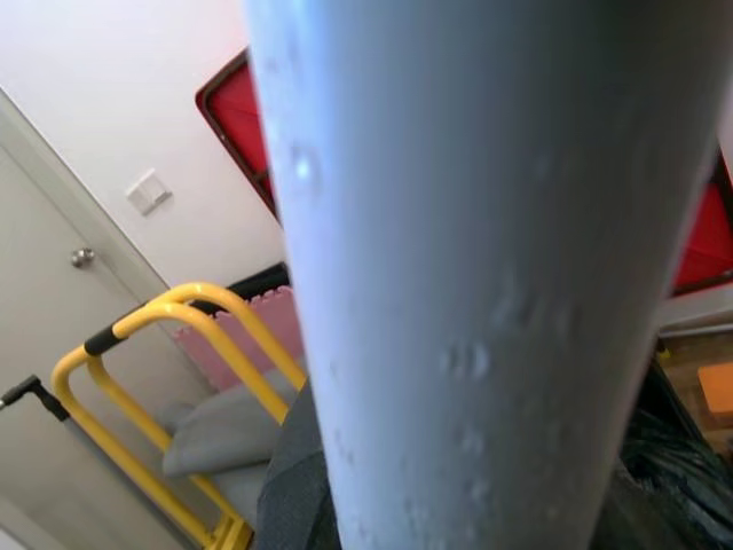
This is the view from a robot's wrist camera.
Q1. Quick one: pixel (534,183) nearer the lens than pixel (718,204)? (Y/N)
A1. Y

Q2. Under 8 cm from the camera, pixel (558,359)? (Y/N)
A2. Y

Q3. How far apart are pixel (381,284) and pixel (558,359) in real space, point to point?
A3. 2.0 cm

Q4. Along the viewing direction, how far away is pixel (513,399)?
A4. 5.0 cm

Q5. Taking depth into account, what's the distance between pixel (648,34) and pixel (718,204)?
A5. 90.1 cm

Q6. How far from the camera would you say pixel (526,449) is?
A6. 5.3 cm

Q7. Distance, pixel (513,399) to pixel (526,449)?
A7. 0.8 cm

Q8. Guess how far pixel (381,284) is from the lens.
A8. 4.8 cm

